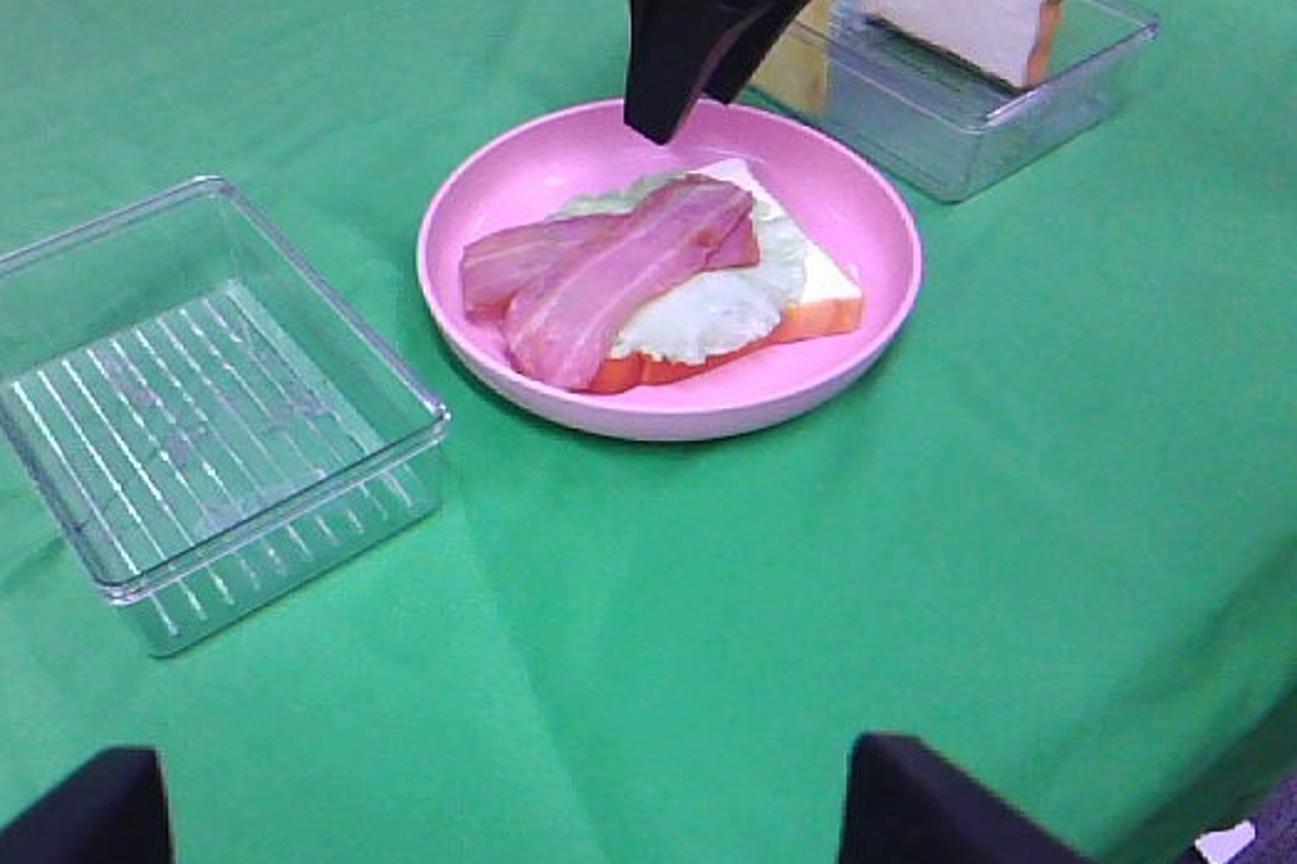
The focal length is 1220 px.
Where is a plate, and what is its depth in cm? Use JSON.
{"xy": [568, 152], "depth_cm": 58.1}
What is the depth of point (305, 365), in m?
0.520
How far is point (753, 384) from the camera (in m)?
0.490
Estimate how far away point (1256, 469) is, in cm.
46.2
